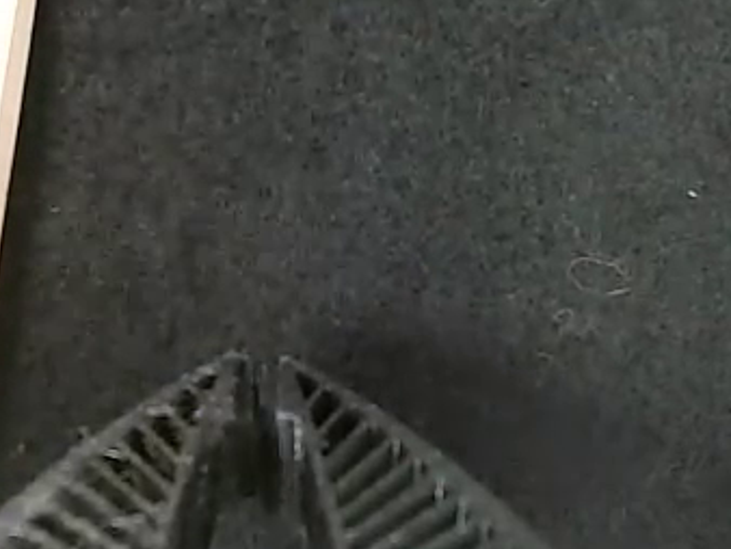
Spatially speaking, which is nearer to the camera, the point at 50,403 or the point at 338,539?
the point at 338,539

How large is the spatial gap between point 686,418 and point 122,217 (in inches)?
3.73

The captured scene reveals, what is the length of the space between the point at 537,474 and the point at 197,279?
0.200 feet

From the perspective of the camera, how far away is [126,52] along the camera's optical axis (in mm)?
159

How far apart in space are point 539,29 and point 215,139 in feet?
0.187

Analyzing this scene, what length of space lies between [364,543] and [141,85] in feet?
0.296

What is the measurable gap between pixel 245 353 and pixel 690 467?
2.83 inches

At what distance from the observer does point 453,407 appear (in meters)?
0.155

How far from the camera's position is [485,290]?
15.9cm

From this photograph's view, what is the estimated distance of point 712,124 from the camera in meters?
0.164

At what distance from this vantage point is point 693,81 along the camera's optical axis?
0.539 ft

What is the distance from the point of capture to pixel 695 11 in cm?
16.5

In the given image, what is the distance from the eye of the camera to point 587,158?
0.163m

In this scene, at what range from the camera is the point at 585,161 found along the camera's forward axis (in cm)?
16.3

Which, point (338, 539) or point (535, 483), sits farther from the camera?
point (535, 483)

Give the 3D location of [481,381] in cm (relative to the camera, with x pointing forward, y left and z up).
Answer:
(15.6, -1.8, -1.7)

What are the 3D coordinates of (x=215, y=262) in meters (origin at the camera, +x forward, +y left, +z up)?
(0.155, 0.024, 0.002)

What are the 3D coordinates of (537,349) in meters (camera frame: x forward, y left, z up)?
(0.158, -0.027, -0.012)

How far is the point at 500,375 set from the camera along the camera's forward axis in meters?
0.157

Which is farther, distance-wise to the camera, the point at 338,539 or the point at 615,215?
the point at 615,215
